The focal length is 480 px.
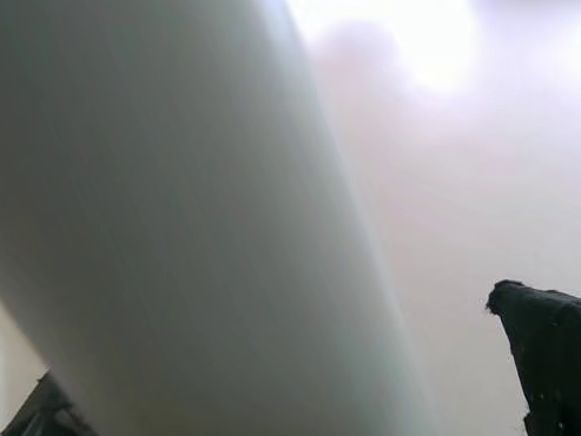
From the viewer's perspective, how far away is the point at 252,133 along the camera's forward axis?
47 mm

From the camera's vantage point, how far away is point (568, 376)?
0.232 feet

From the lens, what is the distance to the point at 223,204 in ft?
0.152

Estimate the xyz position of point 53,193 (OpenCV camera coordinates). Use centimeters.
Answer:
(-3.0, -0.3, 6.4)

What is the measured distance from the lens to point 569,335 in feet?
0.233

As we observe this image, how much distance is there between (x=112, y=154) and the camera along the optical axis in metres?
0.045

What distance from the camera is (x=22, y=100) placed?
0.059 meters

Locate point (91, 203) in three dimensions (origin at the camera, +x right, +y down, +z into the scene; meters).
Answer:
(-0.018, -0.001, 0.045)

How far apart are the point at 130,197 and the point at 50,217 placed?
0.013 metres

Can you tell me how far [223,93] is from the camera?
0.046m

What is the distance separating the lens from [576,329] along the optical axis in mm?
70

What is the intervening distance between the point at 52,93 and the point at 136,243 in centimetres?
2.5

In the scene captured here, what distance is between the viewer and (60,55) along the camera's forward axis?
57 mm

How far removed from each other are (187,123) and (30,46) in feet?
0.083

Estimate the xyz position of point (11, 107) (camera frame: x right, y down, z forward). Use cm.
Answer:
(-3.2, -1.3, 5.9)

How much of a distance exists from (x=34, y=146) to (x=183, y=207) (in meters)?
0.025

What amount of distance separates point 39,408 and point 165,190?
3.9 cm
